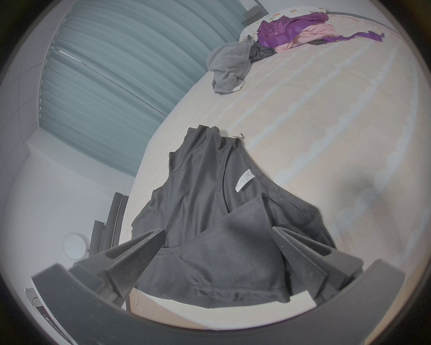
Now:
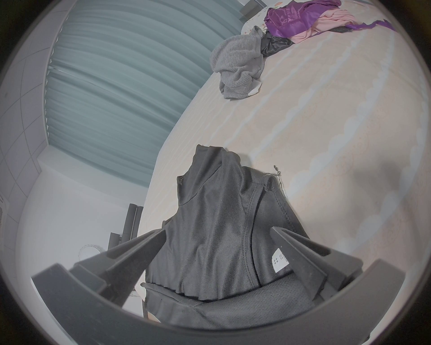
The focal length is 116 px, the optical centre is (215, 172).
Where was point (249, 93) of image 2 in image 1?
[233, 90]
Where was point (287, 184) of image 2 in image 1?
[248, 143]
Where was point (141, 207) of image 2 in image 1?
[126, 195]
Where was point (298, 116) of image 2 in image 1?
[262, 103]
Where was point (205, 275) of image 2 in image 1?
[187, 216]
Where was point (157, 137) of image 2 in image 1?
[148, 126]
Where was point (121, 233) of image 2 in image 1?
[105, 222]
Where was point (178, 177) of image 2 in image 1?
[170, 153]
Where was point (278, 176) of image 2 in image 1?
[242, 138]
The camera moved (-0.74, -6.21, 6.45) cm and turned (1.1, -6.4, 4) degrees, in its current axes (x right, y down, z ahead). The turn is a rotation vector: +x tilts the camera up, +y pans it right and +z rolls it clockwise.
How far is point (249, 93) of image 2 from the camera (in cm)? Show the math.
In image 1: (233, 90)
Lens distortion: too large to triangulate
Depth ≈ 22.5 cm
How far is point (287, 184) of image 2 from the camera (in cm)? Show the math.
In image 1: (248, 143)
Lens distortion: too large to triangulate
Depth ≈ 11.5 cm
